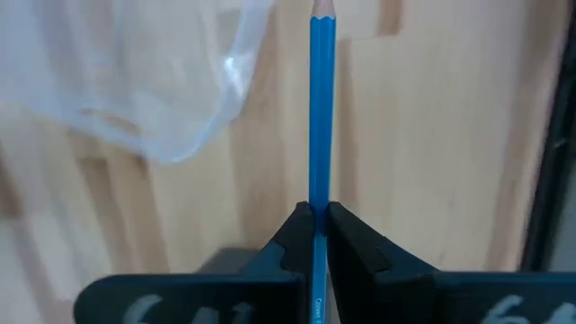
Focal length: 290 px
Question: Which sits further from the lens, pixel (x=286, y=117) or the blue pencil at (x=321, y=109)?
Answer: Pixel (x=286, y=117).

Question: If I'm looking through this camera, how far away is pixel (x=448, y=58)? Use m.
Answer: 0.198 m.

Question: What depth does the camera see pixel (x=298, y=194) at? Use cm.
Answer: 25.6 cm.

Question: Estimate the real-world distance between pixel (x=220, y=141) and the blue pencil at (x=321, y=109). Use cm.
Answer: 17.9 cm.

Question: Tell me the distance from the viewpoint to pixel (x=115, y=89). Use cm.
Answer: 26.2 cm.

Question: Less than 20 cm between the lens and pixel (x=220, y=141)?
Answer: No.

